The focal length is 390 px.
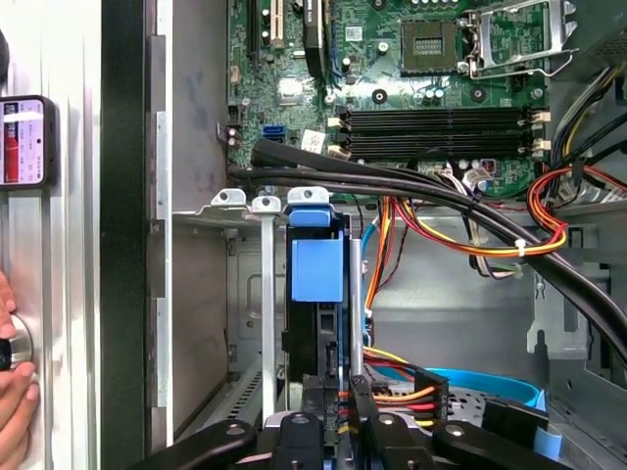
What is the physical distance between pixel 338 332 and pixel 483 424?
0.068m

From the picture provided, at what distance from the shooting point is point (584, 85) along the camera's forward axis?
29.6 centimetres

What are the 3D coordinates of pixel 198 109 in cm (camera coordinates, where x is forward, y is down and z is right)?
(25.4, -8.6, -7.6)

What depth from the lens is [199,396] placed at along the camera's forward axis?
235mm

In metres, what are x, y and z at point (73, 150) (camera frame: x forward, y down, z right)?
(0.338, -0.079, -0.211)

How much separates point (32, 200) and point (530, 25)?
17.18 inches

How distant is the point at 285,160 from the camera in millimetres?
239

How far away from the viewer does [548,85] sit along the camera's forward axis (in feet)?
0.980

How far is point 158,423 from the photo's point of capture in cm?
15.5

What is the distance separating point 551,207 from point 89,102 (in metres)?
0.385

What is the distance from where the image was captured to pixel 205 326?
26.2 centimetres

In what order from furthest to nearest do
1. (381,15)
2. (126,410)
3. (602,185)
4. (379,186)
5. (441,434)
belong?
(381,15) → (602,185) → (379,186) → (126,410) → (441,434)

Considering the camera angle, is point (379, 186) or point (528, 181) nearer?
point (379, 186)

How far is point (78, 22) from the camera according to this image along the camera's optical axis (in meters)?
0.339

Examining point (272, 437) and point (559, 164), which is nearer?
point (272, 437)

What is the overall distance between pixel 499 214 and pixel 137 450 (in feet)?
0.715

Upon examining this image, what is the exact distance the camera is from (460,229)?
0.308 meters

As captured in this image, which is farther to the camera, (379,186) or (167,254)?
(379,186)

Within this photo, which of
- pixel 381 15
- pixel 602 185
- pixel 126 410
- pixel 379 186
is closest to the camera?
pixel 126 410

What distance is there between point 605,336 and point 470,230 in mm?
90

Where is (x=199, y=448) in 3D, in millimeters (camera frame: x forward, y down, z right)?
(94, 51, -28)

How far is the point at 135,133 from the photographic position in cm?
15.2

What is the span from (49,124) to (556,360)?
0.447 metres
